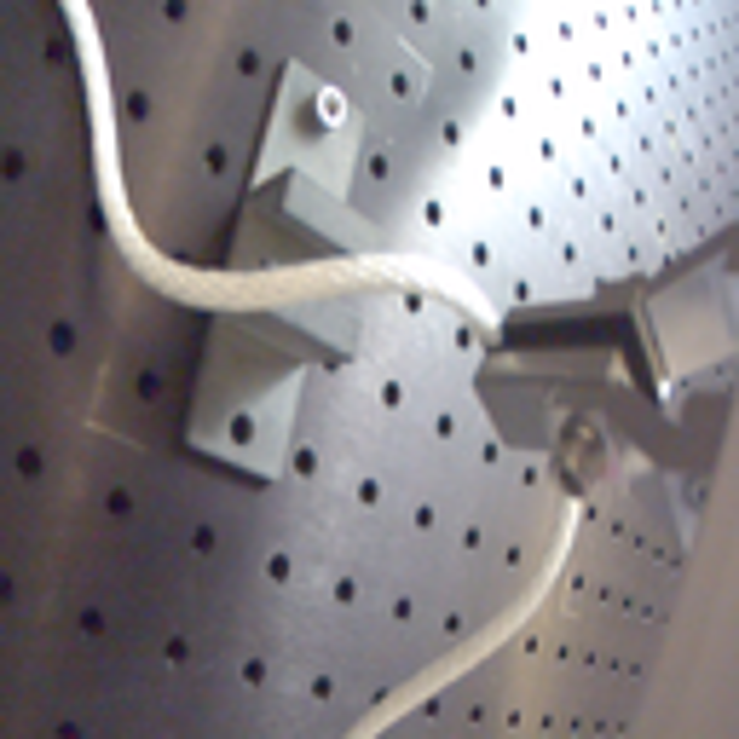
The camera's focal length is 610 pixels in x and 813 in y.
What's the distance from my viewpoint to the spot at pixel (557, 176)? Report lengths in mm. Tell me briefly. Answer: 246 mm, roughly.
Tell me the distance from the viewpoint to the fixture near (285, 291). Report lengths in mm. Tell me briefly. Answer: Roughly 122 mm from the viewpoint.
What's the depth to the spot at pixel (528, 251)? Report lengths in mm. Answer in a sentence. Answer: The camera is 235 mm from the spot at pixel (528, 251).
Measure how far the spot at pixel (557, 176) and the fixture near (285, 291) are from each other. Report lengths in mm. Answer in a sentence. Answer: That's roughly 165 mm.
